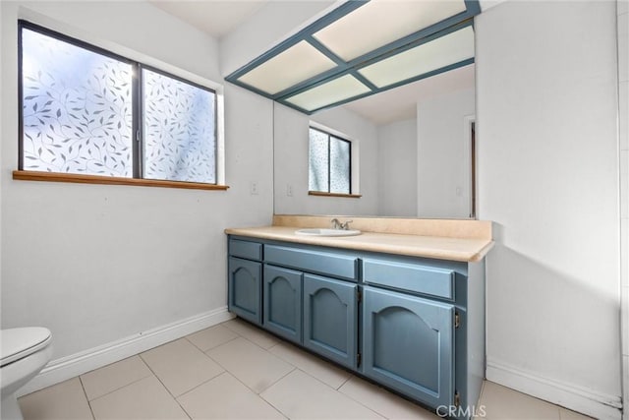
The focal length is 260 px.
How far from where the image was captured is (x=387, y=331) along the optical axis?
1.24 meters

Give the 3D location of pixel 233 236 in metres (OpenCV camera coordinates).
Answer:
(-0.66, 0.22, 2.12)

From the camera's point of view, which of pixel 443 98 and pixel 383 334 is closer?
pixel 383 334

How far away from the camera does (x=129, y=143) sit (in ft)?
5.71

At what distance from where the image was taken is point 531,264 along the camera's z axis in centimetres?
132

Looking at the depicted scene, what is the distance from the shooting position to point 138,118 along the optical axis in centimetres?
178

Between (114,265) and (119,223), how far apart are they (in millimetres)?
255

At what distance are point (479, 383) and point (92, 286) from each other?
7.11 feet

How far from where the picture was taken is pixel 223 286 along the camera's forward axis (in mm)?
2176

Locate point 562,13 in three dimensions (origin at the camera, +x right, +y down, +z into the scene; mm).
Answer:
(1176, -932, 1238)

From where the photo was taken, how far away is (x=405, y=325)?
1179 mm

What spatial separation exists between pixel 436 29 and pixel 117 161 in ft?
6.92

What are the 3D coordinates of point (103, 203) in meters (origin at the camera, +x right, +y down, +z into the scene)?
(-1.27, -0.04, 1.57)

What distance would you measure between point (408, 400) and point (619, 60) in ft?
5.86

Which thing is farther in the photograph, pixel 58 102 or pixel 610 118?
pixel 58 102

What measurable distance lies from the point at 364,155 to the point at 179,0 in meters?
1.64

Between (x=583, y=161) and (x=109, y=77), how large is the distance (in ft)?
8.73

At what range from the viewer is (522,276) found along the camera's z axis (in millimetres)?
1343

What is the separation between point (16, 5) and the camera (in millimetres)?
1309

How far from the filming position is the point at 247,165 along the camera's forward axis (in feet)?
7.59
